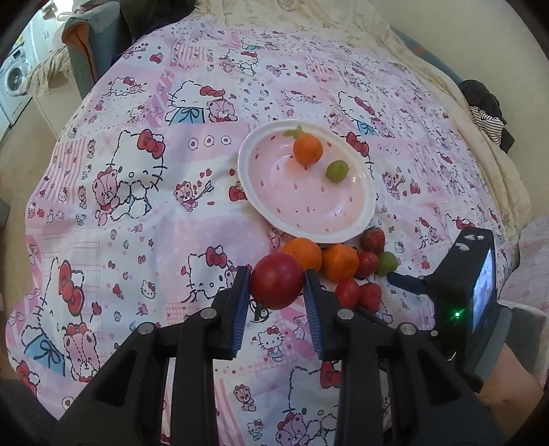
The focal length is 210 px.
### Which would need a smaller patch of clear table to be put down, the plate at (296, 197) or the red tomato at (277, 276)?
the red tomato

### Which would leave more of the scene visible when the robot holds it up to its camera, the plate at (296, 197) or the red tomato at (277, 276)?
the red tomato

